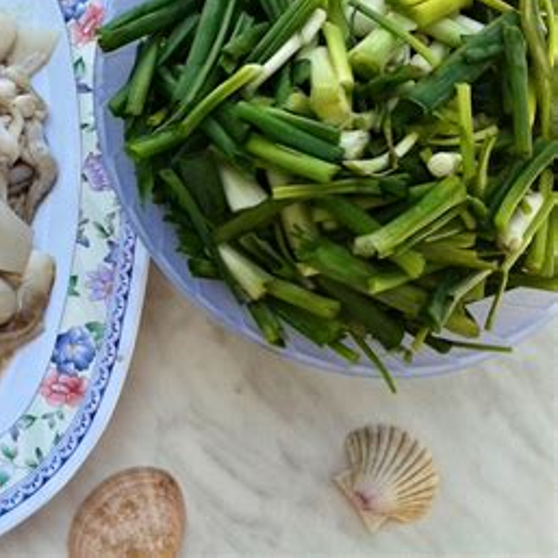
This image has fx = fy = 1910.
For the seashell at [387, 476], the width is 4.6 cm.
